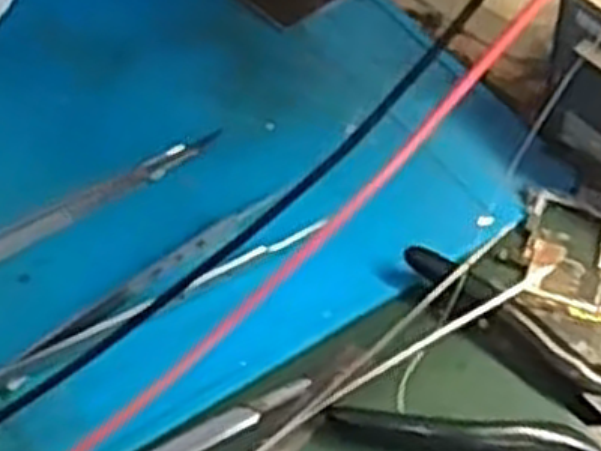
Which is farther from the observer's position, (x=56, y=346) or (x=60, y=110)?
(x=60, y=110)

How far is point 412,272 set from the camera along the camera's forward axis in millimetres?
452

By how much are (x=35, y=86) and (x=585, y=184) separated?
0.235m

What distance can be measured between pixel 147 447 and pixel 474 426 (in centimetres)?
11.2

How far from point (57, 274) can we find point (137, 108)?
8.6cm

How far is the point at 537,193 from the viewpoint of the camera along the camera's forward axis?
0.471m

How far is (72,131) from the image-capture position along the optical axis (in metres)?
0.497

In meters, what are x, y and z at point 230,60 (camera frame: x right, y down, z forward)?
(-0.031, -0.072, 0.523)

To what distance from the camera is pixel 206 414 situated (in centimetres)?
41.6

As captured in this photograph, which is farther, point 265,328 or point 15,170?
point 15,170

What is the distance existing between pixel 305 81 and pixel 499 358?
0.158 meters

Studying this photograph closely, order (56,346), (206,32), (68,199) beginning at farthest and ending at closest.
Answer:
(206,32), (68,199), (56,346)

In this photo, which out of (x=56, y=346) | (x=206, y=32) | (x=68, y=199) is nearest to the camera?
(x=56, y=346)

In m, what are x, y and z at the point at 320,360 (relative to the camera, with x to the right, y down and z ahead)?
(0.007, 0.048, 0.431)

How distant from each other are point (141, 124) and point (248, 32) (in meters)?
0.070

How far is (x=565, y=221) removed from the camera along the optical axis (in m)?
0.463

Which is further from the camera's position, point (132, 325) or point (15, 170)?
point (15, 170)

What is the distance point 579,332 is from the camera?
43.1 centimetres

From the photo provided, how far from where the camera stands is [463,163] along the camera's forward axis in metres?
0.486

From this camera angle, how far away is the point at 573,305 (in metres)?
0.439

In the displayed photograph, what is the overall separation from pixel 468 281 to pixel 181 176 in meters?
0.129

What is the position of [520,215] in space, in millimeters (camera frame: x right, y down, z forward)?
(86, -4, 465)

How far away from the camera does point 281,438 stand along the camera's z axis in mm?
408
